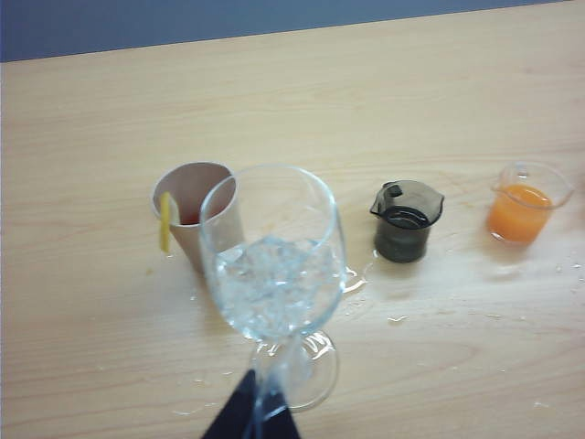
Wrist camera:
jaw tip to the beige paper cup distance	31.1 cm
